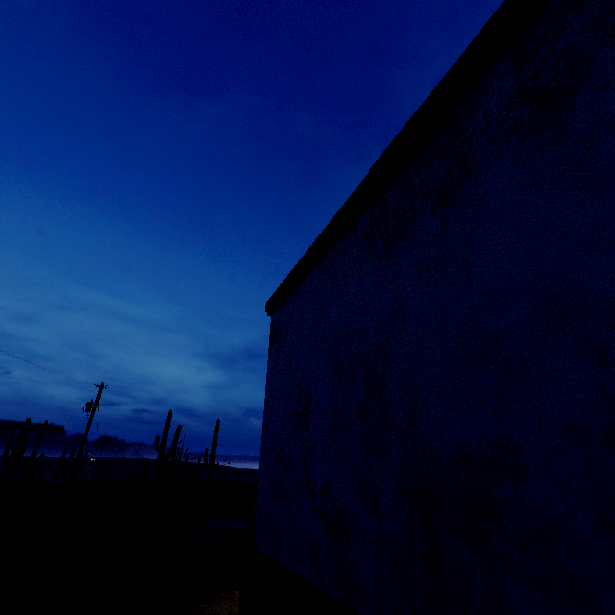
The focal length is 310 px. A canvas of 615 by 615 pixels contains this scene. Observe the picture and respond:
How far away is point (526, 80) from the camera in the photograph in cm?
176

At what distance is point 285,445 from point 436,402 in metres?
2.26

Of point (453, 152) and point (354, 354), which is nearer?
point (453, 152)

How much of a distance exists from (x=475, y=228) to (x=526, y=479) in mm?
1331

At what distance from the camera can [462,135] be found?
6.96 ft

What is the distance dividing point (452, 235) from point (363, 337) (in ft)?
3.51

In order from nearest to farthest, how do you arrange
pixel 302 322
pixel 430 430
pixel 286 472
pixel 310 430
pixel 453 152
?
1. pixel 430 430
2. pixel 453 152
3. pixel 310 430
4. pixel 286 472
5. pixel 302 322

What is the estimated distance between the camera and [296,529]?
2922 millimetres

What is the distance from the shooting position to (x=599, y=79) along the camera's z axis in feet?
4.64

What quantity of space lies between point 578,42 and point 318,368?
2.89 m

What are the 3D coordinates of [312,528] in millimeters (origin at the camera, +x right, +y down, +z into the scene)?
(46, 1932, 2682)

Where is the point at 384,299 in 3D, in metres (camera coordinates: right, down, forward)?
(0.63, -0.07, 2.49)

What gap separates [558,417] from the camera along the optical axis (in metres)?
1.26

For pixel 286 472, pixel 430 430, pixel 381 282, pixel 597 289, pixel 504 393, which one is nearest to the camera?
pixel 597 289

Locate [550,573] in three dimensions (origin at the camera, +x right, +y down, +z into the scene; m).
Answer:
(0.93, 1.02, 1.18)

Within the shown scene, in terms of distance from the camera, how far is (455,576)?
4.90 ft

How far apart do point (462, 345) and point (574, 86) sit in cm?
139

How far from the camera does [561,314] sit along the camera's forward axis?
4.39ft

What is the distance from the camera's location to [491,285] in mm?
1669

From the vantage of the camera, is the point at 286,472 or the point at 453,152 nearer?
the point at 453,152

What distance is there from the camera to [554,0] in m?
1.71

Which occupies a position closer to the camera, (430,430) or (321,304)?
(430,430)

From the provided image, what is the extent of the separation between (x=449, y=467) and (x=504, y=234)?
1290mm
